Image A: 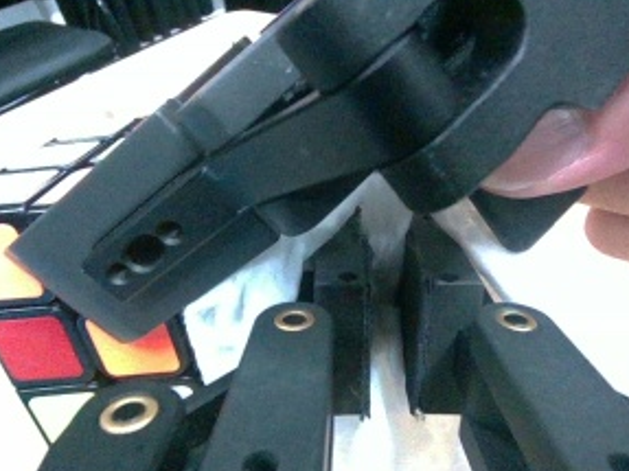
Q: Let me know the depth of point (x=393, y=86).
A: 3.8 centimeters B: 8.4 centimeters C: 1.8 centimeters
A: A
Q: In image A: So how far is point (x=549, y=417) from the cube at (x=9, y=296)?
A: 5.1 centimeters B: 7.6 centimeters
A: B
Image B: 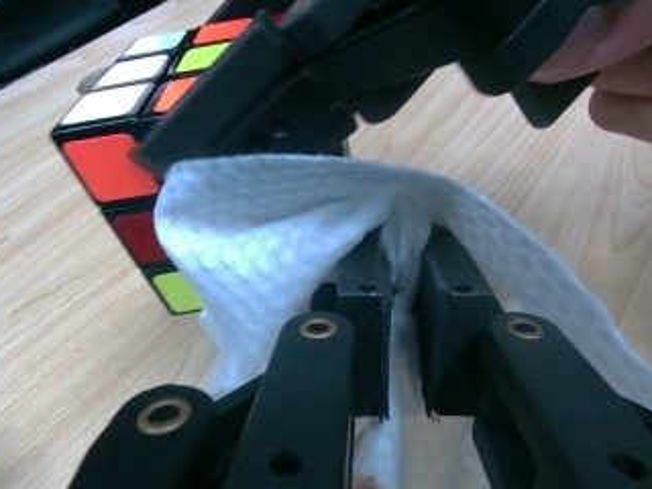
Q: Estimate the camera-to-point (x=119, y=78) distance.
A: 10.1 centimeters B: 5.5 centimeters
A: A
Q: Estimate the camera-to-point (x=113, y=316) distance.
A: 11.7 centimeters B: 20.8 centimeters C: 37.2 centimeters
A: B
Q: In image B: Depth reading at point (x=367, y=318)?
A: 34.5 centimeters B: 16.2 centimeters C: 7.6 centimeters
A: C
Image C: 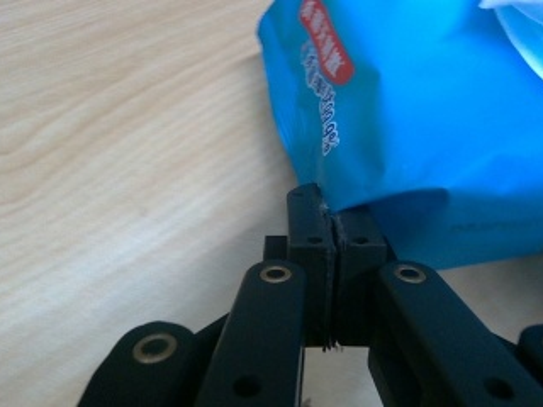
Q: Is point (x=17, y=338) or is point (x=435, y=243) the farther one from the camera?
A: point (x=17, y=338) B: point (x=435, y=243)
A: A
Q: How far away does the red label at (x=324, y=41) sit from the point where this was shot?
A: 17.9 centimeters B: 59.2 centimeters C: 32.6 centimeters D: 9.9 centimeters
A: D
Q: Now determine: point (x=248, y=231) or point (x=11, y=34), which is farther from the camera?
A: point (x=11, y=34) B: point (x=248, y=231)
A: A
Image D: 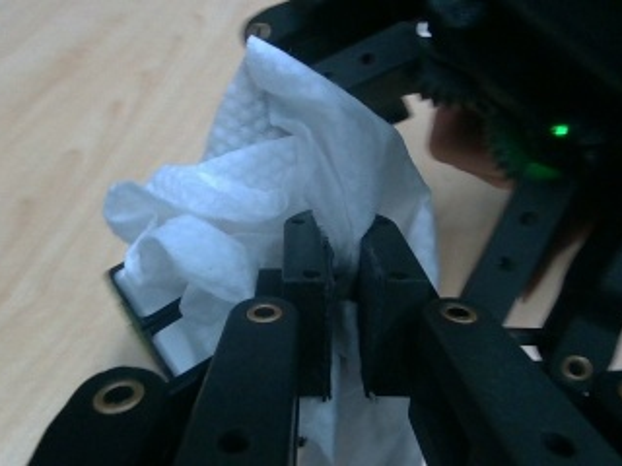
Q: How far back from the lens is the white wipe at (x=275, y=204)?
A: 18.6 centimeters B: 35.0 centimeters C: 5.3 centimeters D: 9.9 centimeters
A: D
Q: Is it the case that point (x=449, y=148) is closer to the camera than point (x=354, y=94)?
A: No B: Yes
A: A
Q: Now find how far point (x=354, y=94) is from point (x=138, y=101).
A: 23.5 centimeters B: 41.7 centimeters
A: A
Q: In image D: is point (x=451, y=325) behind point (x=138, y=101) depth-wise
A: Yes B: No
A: B
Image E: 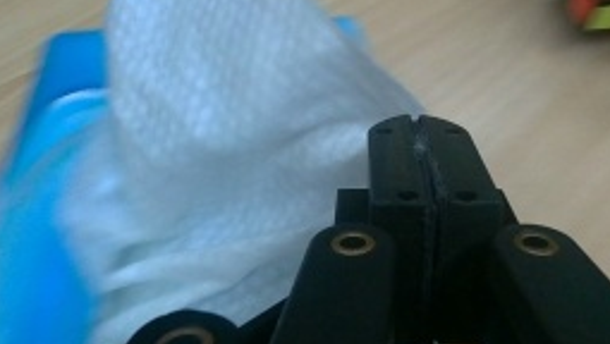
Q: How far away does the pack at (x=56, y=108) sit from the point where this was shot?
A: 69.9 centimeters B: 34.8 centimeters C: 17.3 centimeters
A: C
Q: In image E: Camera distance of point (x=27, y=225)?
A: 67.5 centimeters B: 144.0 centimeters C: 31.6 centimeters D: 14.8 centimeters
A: D
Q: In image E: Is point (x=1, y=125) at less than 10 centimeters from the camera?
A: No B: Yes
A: A
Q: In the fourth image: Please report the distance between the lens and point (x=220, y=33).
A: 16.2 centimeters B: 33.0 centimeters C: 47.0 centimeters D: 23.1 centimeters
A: B
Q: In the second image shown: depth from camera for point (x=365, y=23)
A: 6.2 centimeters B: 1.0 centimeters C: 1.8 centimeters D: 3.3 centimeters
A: A
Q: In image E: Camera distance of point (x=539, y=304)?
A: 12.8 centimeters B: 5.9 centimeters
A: B
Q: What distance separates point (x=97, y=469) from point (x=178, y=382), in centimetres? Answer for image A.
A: 2.3 centimeters.
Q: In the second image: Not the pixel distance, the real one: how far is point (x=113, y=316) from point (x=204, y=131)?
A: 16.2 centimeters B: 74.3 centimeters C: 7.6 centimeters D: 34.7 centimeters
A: A
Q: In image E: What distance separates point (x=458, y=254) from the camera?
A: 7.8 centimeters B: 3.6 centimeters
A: A
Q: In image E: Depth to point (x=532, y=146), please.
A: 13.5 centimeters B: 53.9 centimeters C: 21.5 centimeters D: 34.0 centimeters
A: C
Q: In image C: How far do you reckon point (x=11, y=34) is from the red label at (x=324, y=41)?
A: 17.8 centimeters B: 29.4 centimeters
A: A
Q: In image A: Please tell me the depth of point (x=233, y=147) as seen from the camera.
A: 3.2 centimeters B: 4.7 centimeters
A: B
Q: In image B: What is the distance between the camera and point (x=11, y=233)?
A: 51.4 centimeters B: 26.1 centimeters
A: B
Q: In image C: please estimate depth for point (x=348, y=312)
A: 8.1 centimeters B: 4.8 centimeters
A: A
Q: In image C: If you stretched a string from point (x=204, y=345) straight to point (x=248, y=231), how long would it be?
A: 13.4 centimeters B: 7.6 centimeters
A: B
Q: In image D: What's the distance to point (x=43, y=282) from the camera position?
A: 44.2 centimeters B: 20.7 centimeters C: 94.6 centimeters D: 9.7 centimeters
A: B
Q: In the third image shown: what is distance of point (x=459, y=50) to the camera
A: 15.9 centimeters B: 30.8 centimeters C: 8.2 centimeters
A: C
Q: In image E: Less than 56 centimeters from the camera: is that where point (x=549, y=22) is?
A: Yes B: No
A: A
